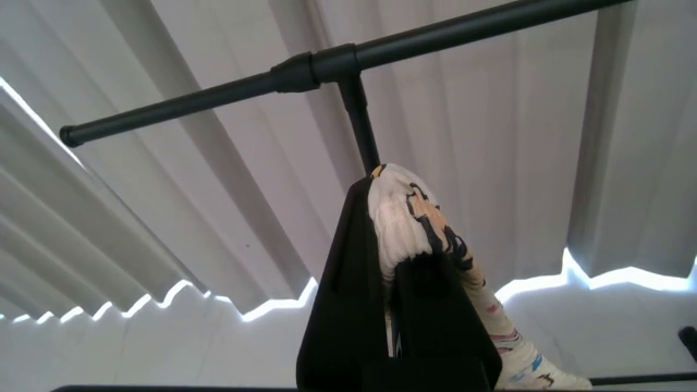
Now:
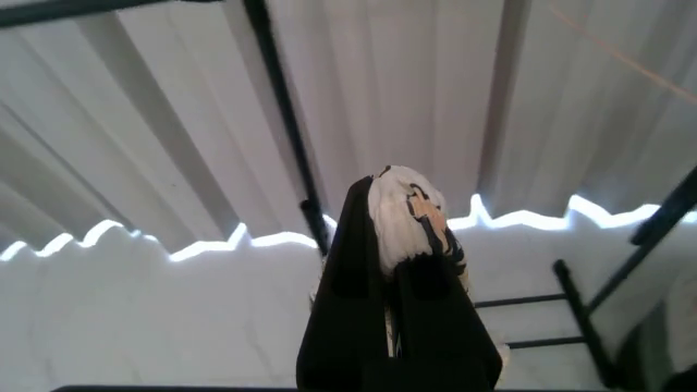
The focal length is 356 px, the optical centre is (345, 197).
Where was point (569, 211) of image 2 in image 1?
[694, 271]
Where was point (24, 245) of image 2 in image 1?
[110, 306]
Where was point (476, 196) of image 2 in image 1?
[566, 251]
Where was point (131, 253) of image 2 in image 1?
[203, 313]
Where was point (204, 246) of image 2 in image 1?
[274, 305]
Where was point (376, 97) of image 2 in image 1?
[451, 154]
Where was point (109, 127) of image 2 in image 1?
[190, 197]
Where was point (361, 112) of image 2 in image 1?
[435, 170]
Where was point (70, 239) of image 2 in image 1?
[148, 299]
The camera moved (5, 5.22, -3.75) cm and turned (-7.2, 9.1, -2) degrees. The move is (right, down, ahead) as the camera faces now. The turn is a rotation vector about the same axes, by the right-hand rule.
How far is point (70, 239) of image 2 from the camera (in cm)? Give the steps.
Same point in image 1: (148, 299)
Lens distortion: small
With the camera's turn undone = (148, 299) rotated by (7.2, -9.1, 2) degrees = (70, 252)
Shift in y = 252 − 239 = 13 px
Pixels from centre = 252 − 197 = 55 px
Depth = (focal length × move down − pixels from centre × move ahead) / shift = (356 × 5.22 − 55 × (-3.75)) / 13 = (1858.32 − (-206.25)) / 13 = 2064.57 / 13 = 158.8 cm
